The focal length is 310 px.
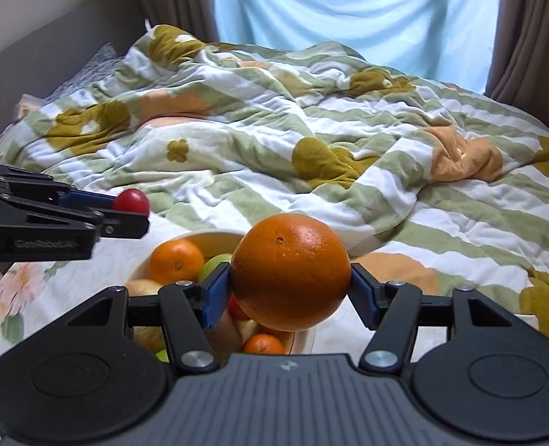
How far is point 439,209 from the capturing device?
59.7cm

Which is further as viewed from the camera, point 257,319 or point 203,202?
point 203,202

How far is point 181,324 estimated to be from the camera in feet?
0.25

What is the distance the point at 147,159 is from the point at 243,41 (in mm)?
1025

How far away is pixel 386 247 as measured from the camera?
0.53 meters

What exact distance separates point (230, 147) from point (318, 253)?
63.9 centimetres

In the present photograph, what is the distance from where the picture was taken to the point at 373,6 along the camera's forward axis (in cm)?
101.2

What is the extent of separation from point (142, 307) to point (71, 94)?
1242 mm

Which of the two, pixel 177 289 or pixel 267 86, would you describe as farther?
pixel 267 86

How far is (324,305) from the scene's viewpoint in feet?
0.40

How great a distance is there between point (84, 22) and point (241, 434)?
161.7 cm

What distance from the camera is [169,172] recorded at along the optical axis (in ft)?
2.38

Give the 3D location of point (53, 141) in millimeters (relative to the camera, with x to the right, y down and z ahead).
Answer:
(-731, -247, 816)

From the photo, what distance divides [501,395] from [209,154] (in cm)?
73.8

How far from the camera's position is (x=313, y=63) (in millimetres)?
992

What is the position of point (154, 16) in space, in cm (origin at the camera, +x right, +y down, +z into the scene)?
(-63.7, -104.5, 126.6)

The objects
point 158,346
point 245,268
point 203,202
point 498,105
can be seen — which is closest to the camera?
point 245,268

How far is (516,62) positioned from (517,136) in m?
0.36

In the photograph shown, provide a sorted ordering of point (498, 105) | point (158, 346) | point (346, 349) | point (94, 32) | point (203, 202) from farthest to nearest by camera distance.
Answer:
point (94, 32), point (498, 105), point (203, 202), point (346, 349), point (158, 346)

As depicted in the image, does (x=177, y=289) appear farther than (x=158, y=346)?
No

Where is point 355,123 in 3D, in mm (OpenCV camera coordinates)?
(218, -268, 796)

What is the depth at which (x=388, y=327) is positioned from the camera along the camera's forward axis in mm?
74

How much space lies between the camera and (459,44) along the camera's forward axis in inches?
37.58
